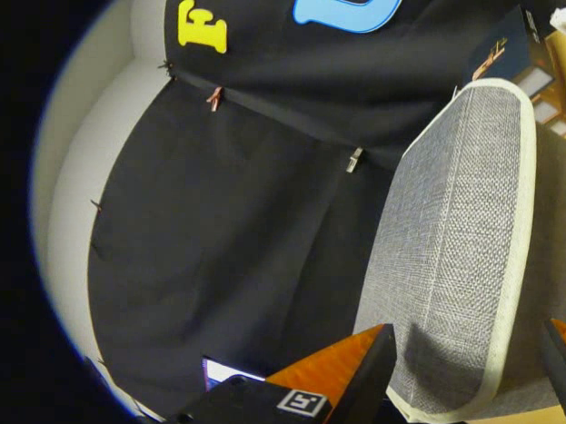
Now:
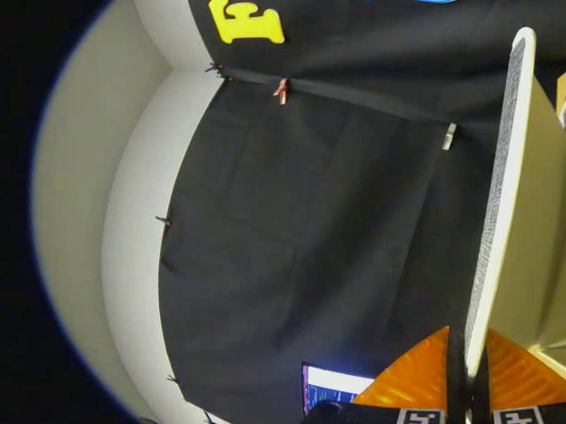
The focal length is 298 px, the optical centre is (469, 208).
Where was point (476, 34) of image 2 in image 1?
[385, 64]
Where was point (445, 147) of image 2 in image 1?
[349, 170]
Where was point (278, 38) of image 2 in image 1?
[221, 48]
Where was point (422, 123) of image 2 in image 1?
[332, 144]
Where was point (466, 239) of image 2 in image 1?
[357, 256]
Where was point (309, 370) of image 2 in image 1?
[208, 364]
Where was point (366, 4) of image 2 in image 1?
[297, 27]
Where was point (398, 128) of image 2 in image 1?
[309, 146]
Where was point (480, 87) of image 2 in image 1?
[387, 116]
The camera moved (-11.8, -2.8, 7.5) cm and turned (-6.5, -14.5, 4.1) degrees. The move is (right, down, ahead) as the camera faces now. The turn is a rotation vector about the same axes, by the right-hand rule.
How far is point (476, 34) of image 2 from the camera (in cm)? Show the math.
In image 1: (385, 64)
Lens distortion: too large to triangulate
Depth by eye ≈ 70.3 cm
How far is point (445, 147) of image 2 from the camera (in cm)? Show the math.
In image 1: (349, 170)
Lens distortion: too large to triangulate
Depth by eye ≈ 111.8 cm
